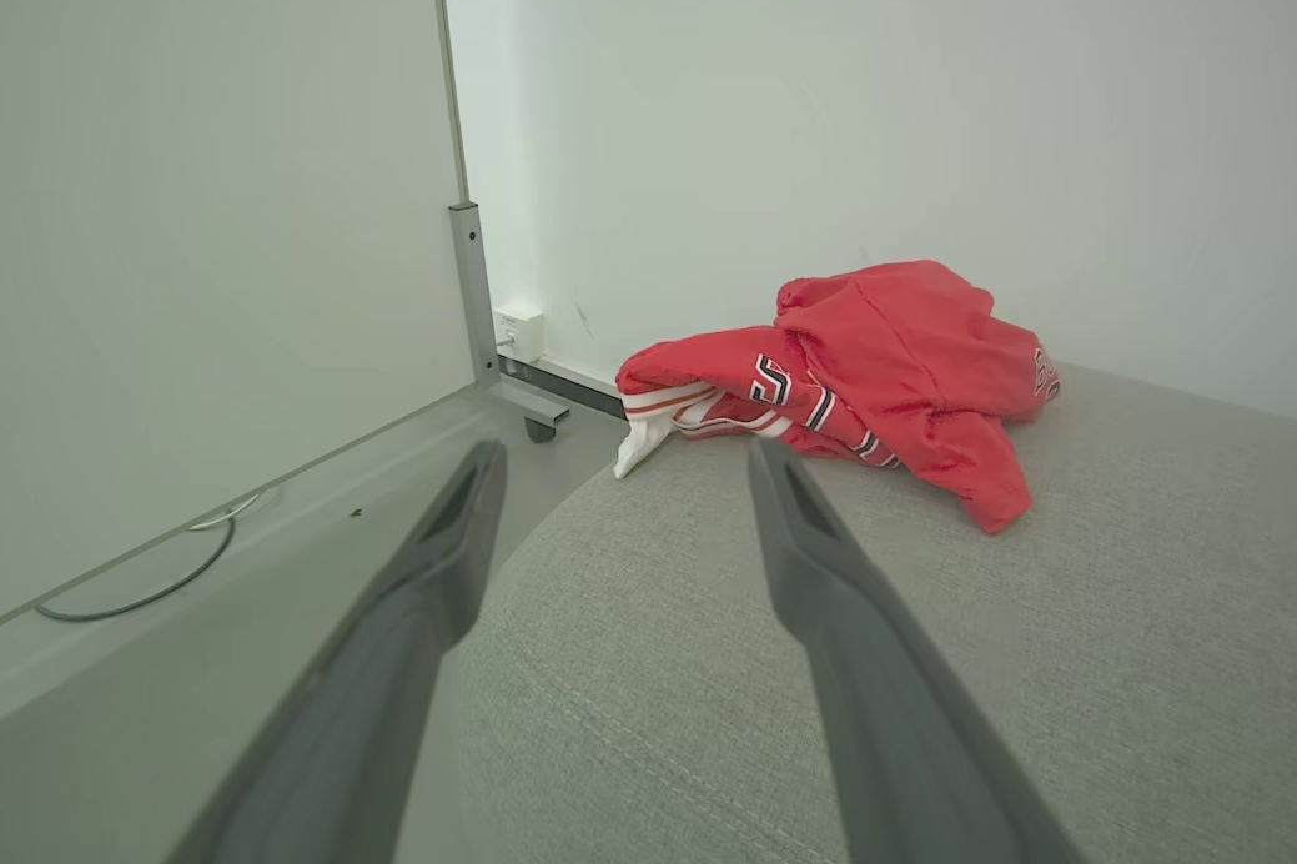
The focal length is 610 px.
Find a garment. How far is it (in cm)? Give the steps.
Location: (888, 375)
Edge pixels: (646, 349), (1039, 408)
Size in the image = sqrt((1039 - 646)^2 + (408 - 349)^2) = 397 px
Physical size ≈ 24.5 cm
Depth = focal length * physical size / size in the image = 610 * 24.5 / 397 = 37.6 cm
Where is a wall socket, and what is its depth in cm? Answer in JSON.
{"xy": [516, 322], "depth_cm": 107.0}
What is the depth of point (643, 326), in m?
0.966
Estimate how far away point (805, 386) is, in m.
0.355
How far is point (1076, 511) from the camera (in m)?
0.323
